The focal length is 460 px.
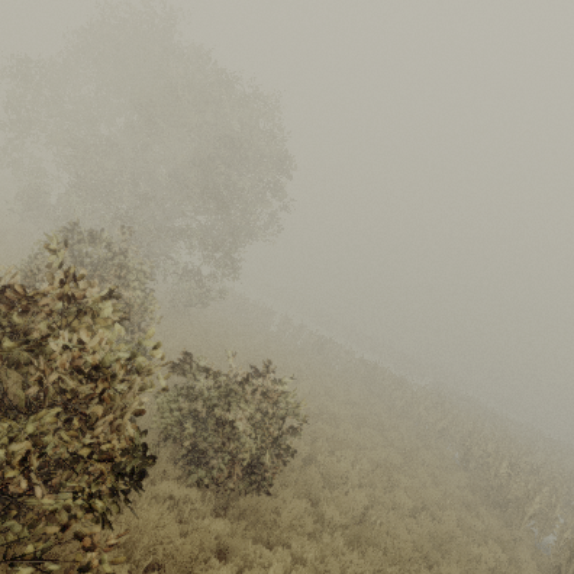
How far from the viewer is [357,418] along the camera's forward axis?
19.4 metres

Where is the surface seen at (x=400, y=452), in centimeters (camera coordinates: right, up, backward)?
(442, -623, -1802)

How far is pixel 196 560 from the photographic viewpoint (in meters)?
7.85

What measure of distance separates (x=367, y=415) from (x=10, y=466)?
1840 centimetres

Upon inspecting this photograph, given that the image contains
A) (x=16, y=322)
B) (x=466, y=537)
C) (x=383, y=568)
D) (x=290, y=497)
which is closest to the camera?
(x=16, y=322)

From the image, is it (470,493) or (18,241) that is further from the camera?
(18,241)

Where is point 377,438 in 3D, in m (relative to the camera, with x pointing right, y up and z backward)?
(3.56, -5.70, -18.14)

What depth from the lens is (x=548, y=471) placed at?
2204 cm

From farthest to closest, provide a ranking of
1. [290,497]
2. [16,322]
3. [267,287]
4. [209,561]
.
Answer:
[267,287] → [290,497] → [209,561] → [16,322]

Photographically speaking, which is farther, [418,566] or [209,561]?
[418,566]

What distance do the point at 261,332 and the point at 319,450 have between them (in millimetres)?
16592

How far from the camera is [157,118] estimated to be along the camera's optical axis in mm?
21814

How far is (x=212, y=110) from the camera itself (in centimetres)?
2282

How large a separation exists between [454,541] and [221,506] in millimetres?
6728

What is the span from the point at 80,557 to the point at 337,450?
33.7ft

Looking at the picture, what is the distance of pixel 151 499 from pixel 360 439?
31.0ft

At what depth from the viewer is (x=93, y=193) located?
23.3 meters

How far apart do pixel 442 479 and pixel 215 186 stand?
14865mm

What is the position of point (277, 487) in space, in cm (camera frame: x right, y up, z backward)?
(-11, -428, -1074)

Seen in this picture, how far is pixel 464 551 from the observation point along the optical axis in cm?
1122

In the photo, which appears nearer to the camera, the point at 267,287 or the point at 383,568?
the point at 383,568

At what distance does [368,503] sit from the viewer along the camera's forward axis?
12403mm
